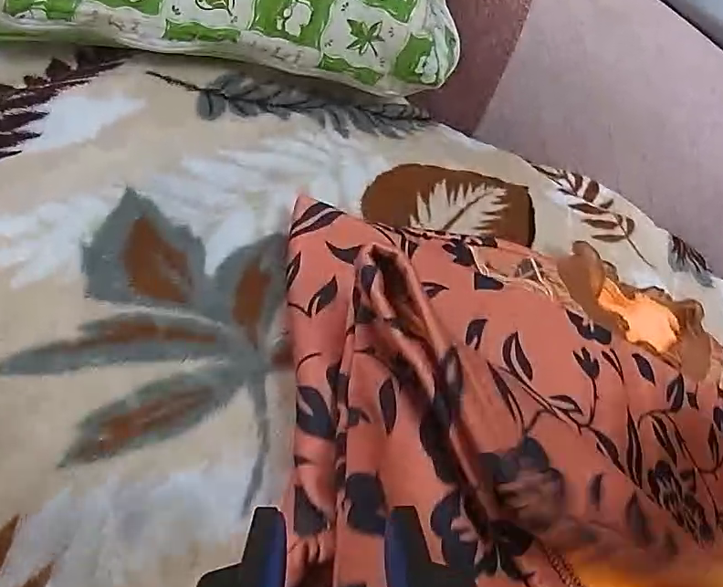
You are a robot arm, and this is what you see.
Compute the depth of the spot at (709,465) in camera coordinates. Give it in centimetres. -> About 29.3 centimetres
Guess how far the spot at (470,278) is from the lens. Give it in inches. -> About 11.2 inches
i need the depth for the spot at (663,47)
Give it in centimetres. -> About 47.9 centimetres
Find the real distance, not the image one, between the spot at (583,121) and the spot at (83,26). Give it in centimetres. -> About 42.8 centimetres
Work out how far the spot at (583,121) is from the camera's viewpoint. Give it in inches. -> About 19.4 inches
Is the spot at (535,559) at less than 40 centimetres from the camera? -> Yep
